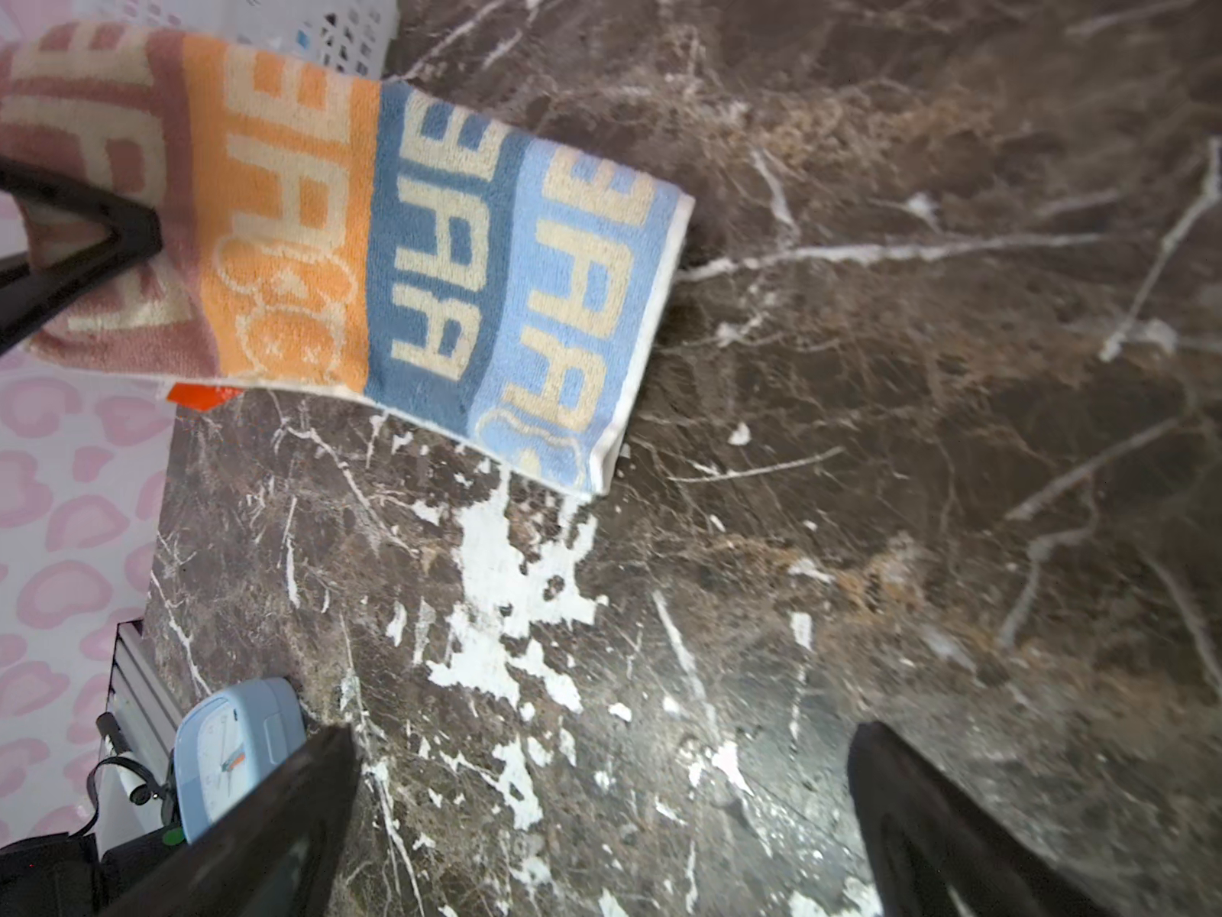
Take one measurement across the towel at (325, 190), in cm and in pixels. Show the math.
Actual size ≈ 12.2 cm
Opposite edges: (276, 387), (354, 79)
Apparent size = √((354 − 276)² + (387 − 79)²) = 318 px
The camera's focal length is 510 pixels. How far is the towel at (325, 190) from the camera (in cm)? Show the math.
Depth = focal length × actual size / apparent size = 510 × 12.2 / 318 = 19.6 cm
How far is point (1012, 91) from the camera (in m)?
0.155
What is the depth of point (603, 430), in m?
0.218
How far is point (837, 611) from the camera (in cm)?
17.4
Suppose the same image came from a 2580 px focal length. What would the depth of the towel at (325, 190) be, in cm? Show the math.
Depth = focal length × actual size / apparent size = 2580 × 12.2 / 318 = 99.0 cm
